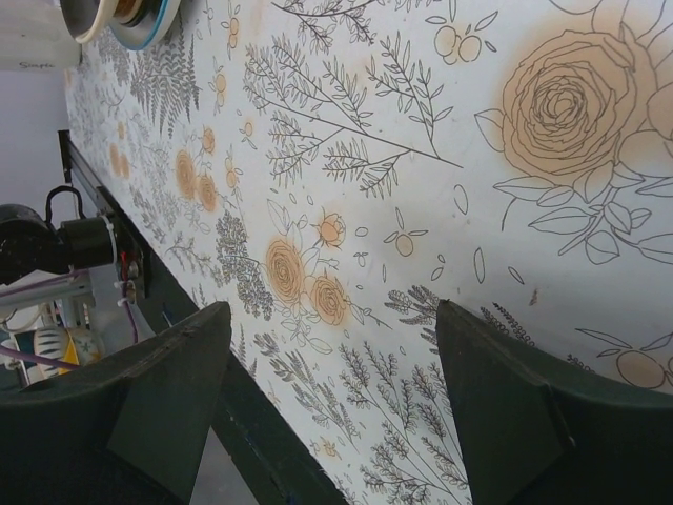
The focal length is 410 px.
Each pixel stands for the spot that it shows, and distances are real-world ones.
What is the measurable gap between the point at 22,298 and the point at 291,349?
2.454ft

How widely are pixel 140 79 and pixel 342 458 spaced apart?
1.178 ft

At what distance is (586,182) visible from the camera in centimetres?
11.7

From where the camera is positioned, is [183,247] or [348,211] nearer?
[348,211]

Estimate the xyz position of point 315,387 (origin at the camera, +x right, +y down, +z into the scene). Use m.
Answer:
(-0.013, 0.078, 0.248)

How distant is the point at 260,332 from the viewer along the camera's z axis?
28.8cm

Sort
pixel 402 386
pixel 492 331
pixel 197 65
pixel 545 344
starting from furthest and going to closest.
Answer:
1. pixel 197 65
2. pixel 402 386
3. pixel 545 344
4. pixel 492 331

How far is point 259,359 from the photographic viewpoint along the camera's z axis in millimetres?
297

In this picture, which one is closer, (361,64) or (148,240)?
(361,64)

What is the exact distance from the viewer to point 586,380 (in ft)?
0.253

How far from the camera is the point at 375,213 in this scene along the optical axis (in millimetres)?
182

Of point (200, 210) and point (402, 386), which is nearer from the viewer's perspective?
point (402, 386)

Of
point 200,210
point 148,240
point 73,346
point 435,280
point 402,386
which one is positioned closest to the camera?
point 435,280

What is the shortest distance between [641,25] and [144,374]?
141 millimetres

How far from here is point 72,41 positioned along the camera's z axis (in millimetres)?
495

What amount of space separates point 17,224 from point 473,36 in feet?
1.617

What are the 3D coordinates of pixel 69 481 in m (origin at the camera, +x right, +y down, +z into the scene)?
(-0.041, 0.035, 0.063)

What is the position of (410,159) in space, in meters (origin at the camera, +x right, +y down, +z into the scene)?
(0.029, -0.038, 0.162)

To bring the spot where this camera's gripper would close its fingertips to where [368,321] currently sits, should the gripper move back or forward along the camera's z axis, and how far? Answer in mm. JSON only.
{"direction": "forward", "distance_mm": 50}

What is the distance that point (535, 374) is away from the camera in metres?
0.081

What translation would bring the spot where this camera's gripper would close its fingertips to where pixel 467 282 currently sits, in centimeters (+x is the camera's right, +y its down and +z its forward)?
(5.0, -1.0, 0.4)

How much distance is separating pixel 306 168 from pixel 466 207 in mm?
94

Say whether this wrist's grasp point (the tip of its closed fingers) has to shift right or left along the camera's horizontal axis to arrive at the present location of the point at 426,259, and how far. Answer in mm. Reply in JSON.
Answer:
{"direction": "right", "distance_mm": 37}

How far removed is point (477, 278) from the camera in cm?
15.0

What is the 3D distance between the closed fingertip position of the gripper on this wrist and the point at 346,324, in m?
0.066

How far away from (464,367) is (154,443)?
8.1 centimetres

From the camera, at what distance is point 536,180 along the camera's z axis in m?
0.127
